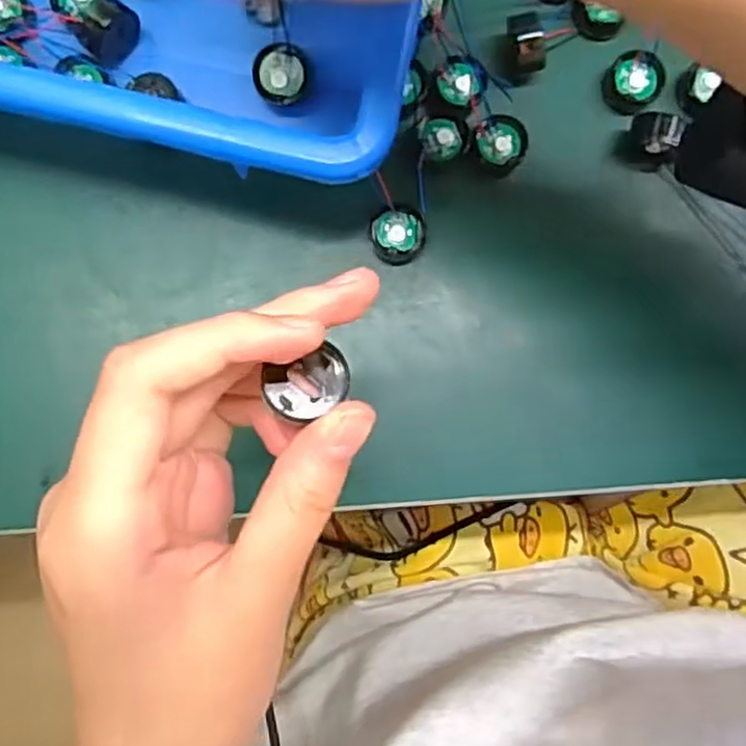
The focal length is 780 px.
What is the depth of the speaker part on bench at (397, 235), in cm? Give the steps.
Endpoints: (397, 205), (397, 265)
Actual span ~ 2.3 cm
Span in pixels = 265 - 205 = 60 px
Depth = focal length * actual span / span in pixels = 780 * 2.3 / 60 = 29.9 cm
